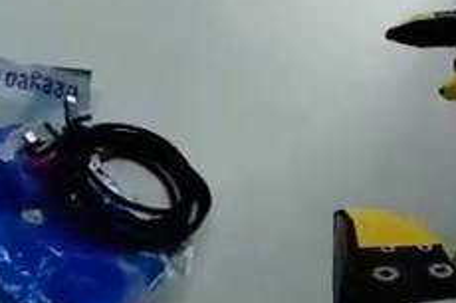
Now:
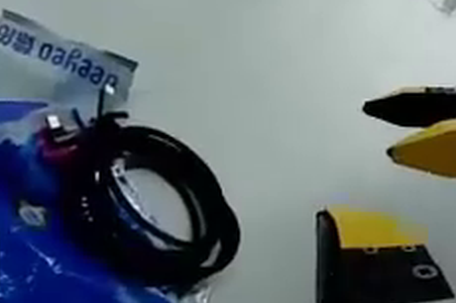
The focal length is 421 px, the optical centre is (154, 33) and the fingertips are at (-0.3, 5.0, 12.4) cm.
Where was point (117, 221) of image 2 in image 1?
[104, 205]
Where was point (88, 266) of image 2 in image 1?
[87, 247]
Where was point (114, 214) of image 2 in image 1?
[99, 201]
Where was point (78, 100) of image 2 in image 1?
[47, 114]
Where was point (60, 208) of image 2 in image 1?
[54, 206]
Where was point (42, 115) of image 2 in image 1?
[20, 134]
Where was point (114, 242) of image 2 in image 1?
[105, 223]
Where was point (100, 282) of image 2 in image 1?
[100, 257]
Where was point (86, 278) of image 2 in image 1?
[88, 257]
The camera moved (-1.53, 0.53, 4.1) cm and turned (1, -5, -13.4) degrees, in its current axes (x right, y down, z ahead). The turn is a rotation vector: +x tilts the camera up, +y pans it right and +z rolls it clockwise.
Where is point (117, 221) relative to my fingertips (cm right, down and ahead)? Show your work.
Match in image 1: (104, 205)
Lens distortion: too large to triangulate
Depth ≈ 19.1 cm
Right of the camera ≈ -1.8 cm
Down from the camera ≈ 9.2 cm
From the fingertips = (right, down, depth) - fingertips = (-1.8, 9.2, 19.1) - (-0.3, 5.0, 12.4) = (-1.5, 4.2, 6.7) cm
Between the fingers? no
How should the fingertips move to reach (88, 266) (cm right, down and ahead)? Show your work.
Match in image 1: (87, 247)
Lens distortion: too large to triangulate
Depth ≈ 17.1 cm
Right of the camera ≈ -3.1 cm
Down from the camera ≈ 10.8 cm
From the fingertips = (right, down, depth) - fingertips = (-3.1, 10.8, 17.1) - (-0.3, 5.0, 12.4) = (-2.8, 5.8, 4.7) cm
Between the fingers? no
